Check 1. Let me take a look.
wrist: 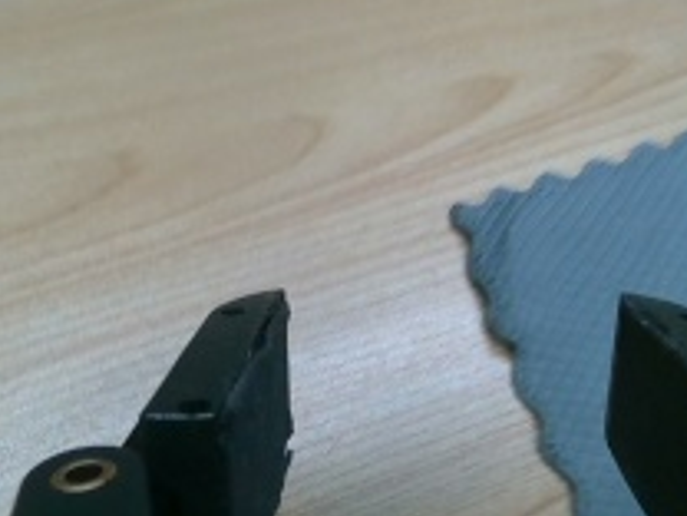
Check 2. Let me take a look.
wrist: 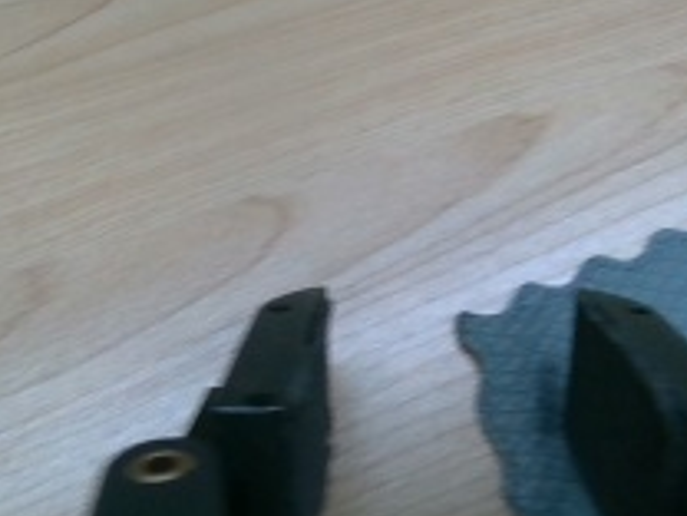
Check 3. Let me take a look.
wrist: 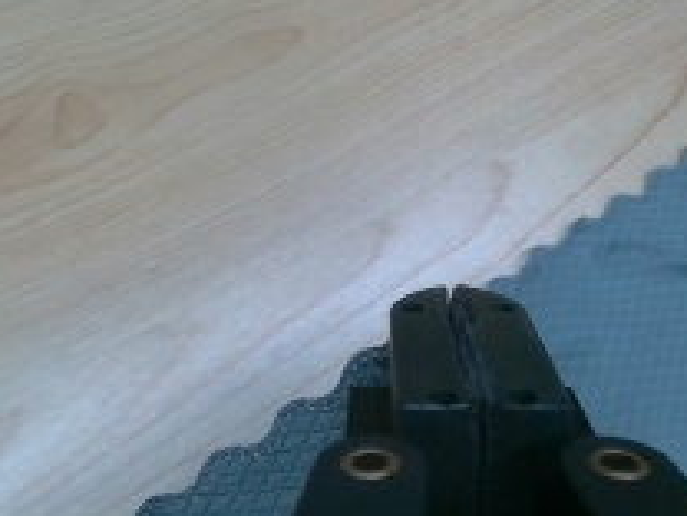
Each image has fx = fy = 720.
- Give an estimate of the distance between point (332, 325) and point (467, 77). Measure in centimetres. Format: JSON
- {"estimate_cm": 7.5}
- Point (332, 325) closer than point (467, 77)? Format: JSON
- {"estimate": true}
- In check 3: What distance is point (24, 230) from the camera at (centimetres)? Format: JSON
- {"estimate_cm": 15.2}
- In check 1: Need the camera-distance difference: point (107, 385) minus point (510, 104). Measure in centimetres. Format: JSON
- {"estimate_cm": -4.7}
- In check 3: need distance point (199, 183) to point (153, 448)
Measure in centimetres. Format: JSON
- {"estimate_cm": 5.9}
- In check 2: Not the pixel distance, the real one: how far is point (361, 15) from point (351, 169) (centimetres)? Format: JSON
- {"estimate_cm": 3.8}
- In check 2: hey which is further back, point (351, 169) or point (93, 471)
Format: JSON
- {"estimate": "point (351, 169)"}
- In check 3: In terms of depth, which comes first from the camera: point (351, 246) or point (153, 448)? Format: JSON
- {"estimate": "point (153, 448)"}
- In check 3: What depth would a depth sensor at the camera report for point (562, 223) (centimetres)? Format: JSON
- {"estimate_cm": 16.3}
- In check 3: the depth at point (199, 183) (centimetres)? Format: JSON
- {"estimate_cm": 16.1}
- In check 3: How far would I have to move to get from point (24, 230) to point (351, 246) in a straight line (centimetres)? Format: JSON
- {"estimate_cm": 6.8}
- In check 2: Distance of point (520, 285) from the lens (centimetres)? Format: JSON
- {"estimate_cm": 11.9}
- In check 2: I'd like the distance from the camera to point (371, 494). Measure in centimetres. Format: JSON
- {"estimate_cm": 10.4}
